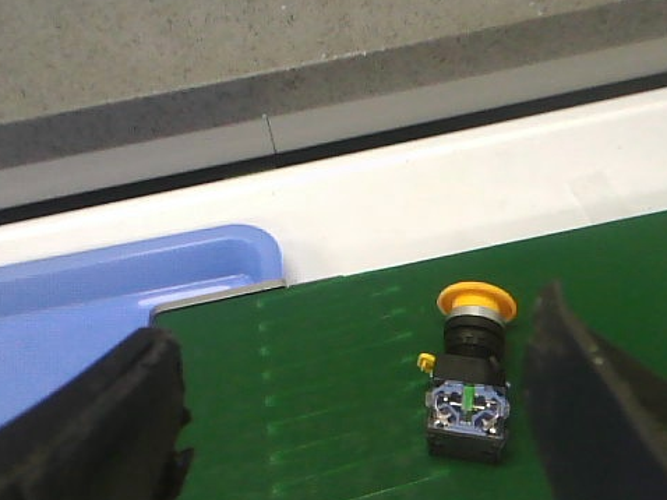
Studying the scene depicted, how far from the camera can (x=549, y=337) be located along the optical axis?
0.354 ft

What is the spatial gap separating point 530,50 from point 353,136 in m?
0.150

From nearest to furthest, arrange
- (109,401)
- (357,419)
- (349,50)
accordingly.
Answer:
(109,401)
(357,419)
(349,50)

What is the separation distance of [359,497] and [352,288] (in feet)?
0.376

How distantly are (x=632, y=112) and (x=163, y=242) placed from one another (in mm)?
380

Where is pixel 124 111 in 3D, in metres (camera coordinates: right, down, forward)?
(-0.150, -0.100, 0.495)

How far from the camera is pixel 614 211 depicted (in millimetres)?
482

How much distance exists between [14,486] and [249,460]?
26.8cm

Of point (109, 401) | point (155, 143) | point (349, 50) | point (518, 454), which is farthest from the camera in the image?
point (155, 143)

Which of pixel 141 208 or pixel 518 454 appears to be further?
pixel 141 208

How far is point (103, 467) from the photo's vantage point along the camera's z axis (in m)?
0.091

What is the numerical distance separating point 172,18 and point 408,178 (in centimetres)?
23.1

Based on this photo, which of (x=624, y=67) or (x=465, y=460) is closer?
(x=465, y=460)

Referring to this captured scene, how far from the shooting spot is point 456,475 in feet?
1.023

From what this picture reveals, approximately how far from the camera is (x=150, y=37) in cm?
53.7

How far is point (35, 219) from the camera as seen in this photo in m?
0.558

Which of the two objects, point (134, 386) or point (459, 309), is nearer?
point (134, 386)

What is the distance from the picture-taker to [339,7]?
1.767 feet

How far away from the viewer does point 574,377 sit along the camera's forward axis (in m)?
0.099

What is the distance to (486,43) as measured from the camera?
496mm

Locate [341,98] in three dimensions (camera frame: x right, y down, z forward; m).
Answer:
(0.006, -0.115, 0.514)

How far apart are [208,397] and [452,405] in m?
0.126

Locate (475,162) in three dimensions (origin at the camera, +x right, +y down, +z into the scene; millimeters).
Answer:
(112, -69, 533)
